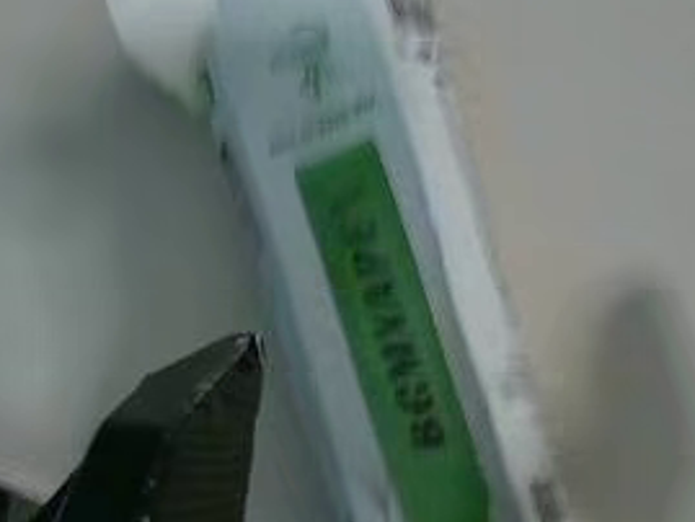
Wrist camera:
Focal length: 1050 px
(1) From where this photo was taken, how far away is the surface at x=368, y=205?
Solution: About 16.5 cm from the camera.
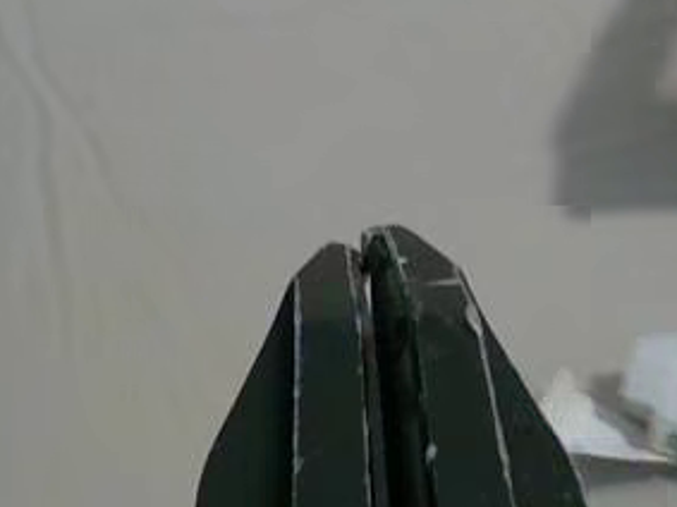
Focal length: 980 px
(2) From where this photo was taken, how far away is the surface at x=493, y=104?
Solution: About 46.7 cm from the camera.
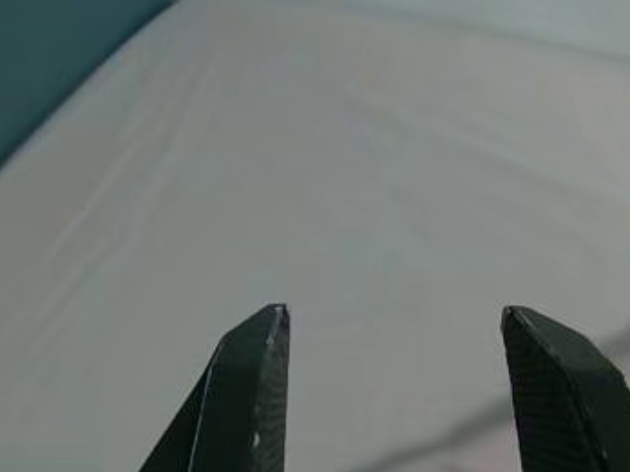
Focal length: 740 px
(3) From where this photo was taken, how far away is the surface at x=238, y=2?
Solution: About 91.1 cm from the camera.
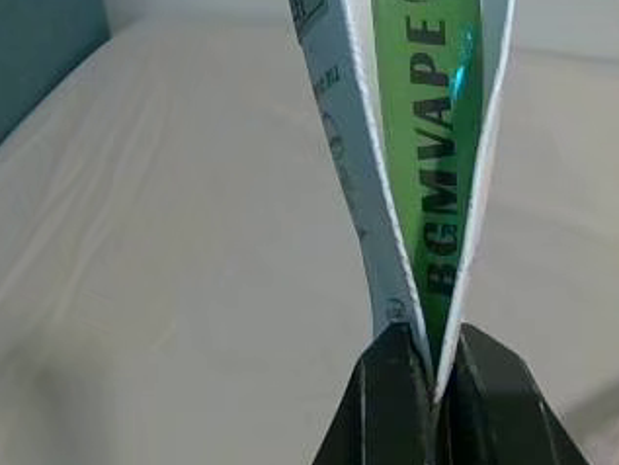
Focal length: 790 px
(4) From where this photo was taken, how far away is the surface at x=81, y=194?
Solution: About 71.6 cm from the camera.
